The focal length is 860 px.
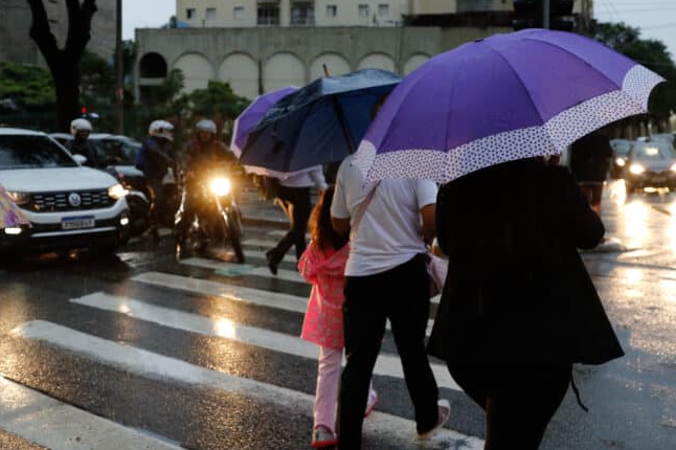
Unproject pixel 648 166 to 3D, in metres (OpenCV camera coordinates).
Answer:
(9.23, -1.73, 25.17)

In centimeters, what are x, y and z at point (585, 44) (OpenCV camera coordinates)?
(91, -66, 311)

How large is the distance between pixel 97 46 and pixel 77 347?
242ft

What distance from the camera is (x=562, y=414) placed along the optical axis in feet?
17.1

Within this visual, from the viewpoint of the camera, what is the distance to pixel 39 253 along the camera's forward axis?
39.0ft

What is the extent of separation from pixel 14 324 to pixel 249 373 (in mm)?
2817

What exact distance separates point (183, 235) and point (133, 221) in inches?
106

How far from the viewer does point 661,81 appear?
10.00 feet

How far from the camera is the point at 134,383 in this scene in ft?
20.0

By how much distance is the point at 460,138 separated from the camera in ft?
9.03

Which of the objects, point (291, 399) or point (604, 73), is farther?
point (291, 399)

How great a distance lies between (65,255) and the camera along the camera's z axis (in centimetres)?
1207

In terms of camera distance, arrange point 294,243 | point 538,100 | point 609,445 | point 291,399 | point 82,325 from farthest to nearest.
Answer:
point 294,243, point 82,325, point 291,399, point 609,445, point 538,100

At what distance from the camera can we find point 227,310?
27.9 feet

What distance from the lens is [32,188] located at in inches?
424

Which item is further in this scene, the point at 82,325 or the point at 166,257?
the point at 166,257

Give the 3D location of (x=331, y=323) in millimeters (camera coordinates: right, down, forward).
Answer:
(-36, 530, 4604)

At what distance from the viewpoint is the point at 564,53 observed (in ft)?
9.68

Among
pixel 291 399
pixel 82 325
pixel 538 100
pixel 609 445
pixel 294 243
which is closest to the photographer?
pixel 538 100

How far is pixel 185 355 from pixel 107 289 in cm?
308

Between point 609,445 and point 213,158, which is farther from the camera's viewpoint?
point 213,158

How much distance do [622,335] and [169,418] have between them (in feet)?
12.9

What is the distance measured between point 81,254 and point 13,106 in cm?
3842
